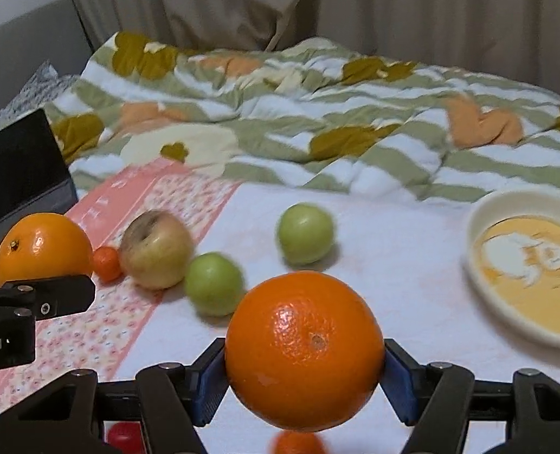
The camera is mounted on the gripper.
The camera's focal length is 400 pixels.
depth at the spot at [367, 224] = 0.41 metres.
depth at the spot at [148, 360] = 0.31 metres.
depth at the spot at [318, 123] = 0.92 metres.
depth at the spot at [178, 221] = 0.36 metres.
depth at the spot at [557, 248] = 0.34 metres.
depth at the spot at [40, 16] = 1.27 metres.
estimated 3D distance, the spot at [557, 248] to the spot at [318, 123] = 0.66 metres.
